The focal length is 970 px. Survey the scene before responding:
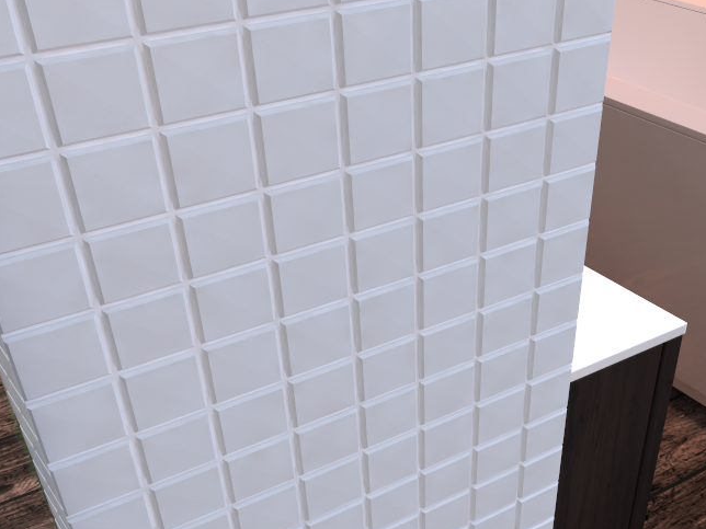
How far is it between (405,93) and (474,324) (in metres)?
0.08

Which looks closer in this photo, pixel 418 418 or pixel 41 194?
pixel 41 194

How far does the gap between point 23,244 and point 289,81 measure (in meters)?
0.06

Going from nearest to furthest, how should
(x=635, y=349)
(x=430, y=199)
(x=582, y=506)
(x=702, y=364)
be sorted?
(x=430, y=199) < (x=635, y=349) < (x=582, y=506) < (x=702, y=364)

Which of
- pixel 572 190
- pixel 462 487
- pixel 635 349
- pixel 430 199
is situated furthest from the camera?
pixel 635 349

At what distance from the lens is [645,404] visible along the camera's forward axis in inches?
32.5

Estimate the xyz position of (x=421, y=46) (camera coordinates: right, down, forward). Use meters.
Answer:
(0.02, -0.05, 0.23)

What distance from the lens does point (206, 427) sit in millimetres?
244

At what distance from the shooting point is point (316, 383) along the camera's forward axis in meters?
0.26

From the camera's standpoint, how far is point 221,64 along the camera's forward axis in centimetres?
20

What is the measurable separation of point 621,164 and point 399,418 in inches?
69.2

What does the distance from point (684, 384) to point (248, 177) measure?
204 centimetres

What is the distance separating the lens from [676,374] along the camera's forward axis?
2.03 metres

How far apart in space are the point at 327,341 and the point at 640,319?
0.61 m

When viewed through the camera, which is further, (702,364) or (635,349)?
(702,364)

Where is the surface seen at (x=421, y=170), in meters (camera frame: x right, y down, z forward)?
(0.02, -0.02, 0.24)

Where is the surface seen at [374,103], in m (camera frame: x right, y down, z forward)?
(0.01, -0.04, 0.23)

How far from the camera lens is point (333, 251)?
0.24 meters

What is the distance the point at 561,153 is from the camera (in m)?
0.26

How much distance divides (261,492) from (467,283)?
8cm

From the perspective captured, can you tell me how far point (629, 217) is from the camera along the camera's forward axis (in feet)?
6.45

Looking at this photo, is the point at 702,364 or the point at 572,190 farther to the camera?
the point at 702,364

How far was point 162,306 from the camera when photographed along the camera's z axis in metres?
0.22
